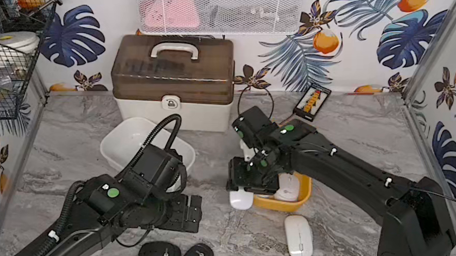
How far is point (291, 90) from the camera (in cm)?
126.5
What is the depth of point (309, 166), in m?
0.606
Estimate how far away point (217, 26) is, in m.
0.929
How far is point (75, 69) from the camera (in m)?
1.207
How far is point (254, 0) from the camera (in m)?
1.032
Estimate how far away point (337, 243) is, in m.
0.926
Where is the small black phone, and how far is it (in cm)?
(313, 100), 119.9 cm
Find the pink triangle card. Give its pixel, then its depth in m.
(174, 9), 0.885 m
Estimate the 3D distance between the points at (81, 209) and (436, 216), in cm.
47.2
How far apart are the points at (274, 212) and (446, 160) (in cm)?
54.3
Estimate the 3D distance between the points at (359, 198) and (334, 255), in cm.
41.7
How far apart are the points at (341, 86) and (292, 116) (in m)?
0.217
